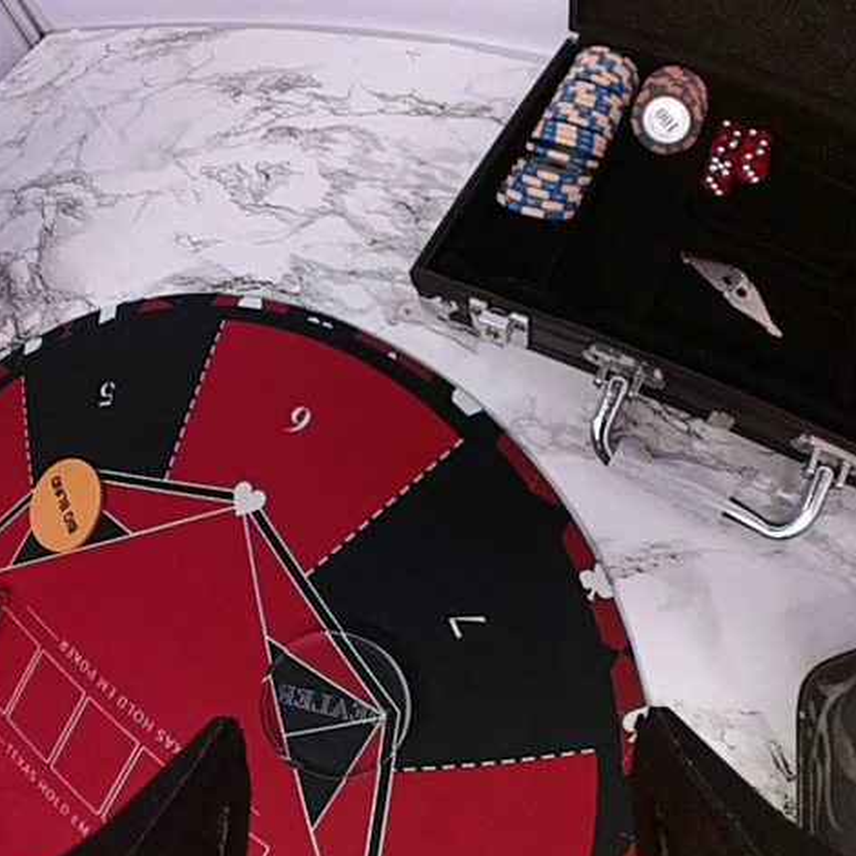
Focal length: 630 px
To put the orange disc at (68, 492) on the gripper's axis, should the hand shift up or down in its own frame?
down

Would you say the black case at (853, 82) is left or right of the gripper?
right

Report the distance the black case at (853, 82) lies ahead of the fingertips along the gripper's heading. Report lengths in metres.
0.256

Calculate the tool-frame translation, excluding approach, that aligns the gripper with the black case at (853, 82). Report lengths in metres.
0.234 right, 0.150 up

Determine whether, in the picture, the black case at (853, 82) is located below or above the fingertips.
above

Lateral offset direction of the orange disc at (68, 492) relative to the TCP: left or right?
left

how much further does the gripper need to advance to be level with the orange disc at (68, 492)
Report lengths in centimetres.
18.0

